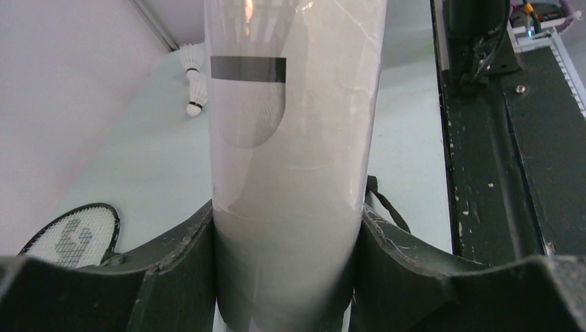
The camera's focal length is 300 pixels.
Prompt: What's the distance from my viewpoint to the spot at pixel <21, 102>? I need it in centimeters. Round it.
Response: 57

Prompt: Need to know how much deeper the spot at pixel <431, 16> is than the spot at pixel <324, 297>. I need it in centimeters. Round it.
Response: 39

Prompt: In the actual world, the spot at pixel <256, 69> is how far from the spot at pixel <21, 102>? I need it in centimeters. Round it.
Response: 72

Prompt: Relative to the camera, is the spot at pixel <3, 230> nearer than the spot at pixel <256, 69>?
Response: Nope

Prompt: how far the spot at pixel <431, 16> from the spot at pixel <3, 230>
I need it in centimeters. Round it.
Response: 84

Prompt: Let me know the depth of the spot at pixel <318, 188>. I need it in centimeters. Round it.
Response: 9

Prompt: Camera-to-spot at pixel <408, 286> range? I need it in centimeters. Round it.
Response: 8

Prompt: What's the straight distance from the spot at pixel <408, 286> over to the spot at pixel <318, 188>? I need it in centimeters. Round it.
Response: 3

